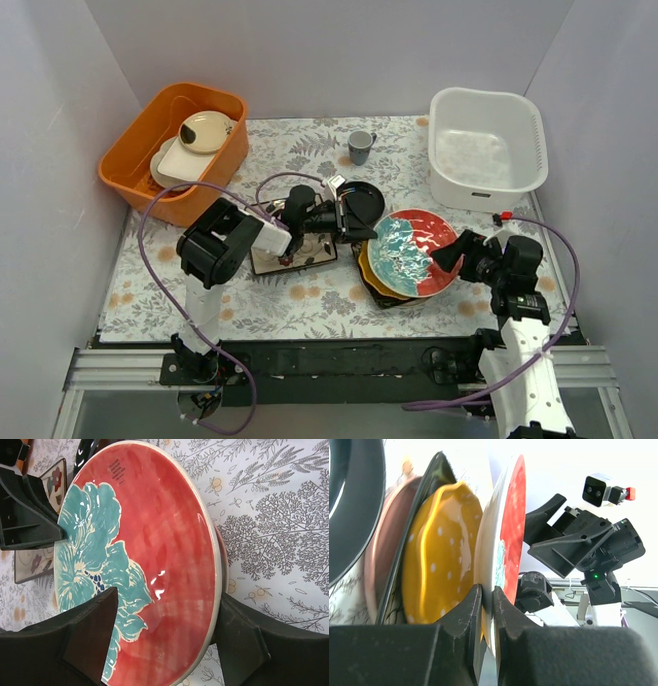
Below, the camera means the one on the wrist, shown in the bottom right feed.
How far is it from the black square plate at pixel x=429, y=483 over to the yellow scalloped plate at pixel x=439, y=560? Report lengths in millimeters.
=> 70 millimeters
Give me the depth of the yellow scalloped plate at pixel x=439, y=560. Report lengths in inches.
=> 7.4 inches
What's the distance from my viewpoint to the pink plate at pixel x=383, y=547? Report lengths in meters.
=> 0.156 meters
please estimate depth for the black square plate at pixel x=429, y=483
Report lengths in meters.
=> 0.182 meters
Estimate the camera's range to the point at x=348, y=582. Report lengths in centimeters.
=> 13.8 centimeters
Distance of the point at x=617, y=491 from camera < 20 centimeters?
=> no
